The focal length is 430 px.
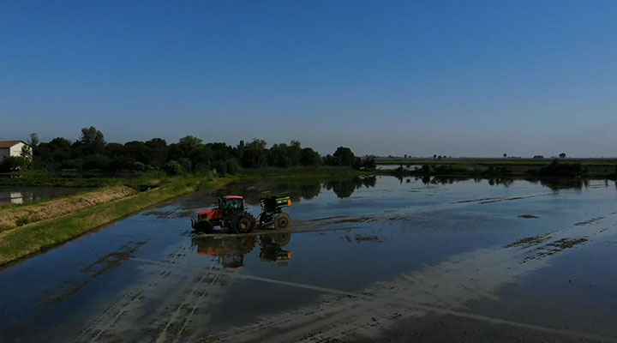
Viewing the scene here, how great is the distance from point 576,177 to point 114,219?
77.9 meters

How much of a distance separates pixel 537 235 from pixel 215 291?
57.2 ft

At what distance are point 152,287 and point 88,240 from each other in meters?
9.57

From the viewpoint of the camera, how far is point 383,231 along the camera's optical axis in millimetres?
23391

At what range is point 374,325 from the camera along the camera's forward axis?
10.3 m

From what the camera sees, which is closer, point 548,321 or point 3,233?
point 548,321

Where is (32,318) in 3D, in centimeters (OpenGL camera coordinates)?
(-694, -369, -1073)

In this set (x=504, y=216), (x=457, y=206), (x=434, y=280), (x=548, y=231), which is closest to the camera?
(x=434, y=280)

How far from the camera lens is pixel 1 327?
1013 cm

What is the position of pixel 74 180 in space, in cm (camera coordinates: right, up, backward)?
(-3224, -124, -5878)

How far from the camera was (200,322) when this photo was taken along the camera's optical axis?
10406 millimetres

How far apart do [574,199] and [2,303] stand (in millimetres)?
45082

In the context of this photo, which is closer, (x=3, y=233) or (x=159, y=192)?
(x=3, y=233)

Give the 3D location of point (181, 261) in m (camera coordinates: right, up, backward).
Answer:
(-4.96, -3.49, -16.64)

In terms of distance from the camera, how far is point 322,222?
26203 mm

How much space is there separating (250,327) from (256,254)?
7678 millimetres

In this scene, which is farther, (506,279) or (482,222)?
(482,222)

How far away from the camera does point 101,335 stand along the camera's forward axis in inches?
380

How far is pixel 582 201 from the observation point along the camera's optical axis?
39562 mm

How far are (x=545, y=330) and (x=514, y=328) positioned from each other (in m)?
0.70

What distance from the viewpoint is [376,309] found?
11.4 metres

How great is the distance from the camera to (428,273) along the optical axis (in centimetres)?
1489

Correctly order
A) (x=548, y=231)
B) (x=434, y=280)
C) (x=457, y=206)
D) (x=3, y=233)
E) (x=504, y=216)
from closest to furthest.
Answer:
(x=434, y=280) < (x=3, y=233) < (x=548, y=231) < (x=504, y=216) < (x=457, y=206)
